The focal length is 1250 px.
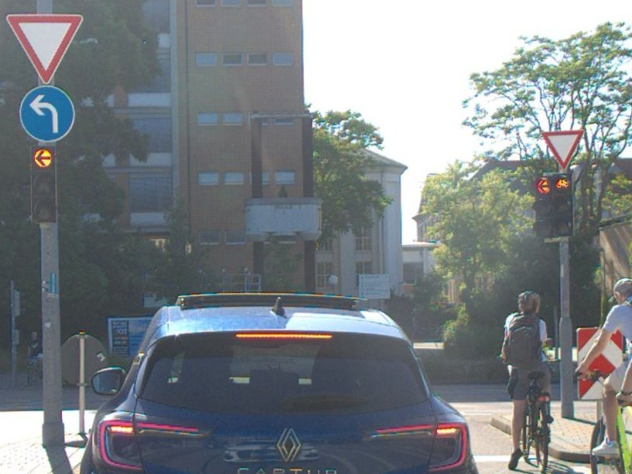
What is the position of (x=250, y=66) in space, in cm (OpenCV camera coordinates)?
(-424, -1038, 8035)

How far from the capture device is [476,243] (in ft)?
253

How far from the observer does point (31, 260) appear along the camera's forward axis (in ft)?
170

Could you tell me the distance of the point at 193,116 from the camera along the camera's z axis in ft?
262

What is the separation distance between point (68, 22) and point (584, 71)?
5507cm

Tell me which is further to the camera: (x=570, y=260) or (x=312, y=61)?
(x=312, y=61)

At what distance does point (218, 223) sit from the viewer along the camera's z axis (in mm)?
79516

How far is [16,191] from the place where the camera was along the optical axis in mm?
64066

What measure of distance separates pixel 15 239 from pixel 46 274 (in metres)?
2.39

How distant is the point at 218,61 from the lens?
80.2 metres

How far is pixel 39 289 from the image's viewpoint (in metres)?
52.2

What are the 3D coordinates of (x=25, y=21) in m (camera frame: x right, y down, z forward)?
(-3.20, -2.26, 13.80)

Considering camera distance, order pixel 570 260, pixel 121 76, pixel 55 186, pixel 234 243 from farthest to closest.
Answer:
1. pixel 234 243
2. pixel 121 76
3. pixel 55 186
4. pixel 570 260

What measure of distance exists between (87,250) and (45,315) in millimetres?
10738

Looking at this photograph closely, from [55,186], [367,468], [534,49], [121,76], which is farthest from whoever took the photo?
[534,49]

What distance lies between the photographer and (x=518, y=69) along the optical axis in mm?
69987

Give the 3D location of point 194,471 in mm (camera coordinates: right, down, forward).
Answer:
(-472, 869, 4815)

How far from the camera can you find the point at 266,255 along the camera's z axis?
2654 inches

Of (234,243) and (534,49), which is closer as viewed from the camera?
(534,49)

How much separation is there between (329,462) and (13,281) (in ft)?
160

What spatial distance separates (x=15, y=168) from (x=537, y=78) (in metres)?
31.6

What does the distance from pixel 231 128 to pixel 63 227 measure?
2889 cm
